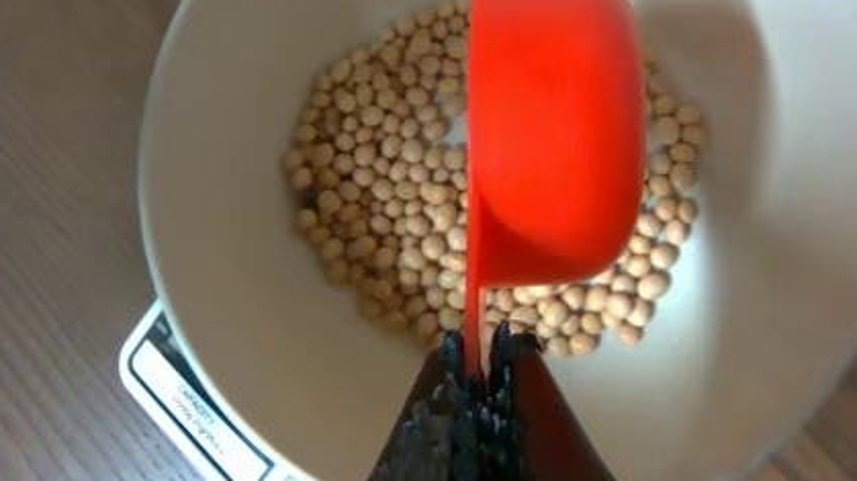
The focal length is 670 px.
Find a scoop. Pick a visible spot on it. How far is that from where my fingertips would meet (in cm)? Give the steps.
Where the fingertips would meet: at (462, 406), depth ≈ 9.5 cm
Scoop: at (555, 74), depth ≈ 9.6 cm
Forward = object depth − fingertip depth = 9.6 − 9.5 = 0.1 cm
Right of the fingertips ≈ 1.3 cm
Down from the fingertips ≈ -4.7 cm
Total distance = √(forward² + right² + down²) = √(0.1² + 1.3² + (-4.7)²) = 4.9 cm
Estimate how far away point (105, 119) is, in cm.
28.1
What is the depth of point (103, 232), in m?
0.271
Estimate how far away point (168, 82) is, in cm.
16.0
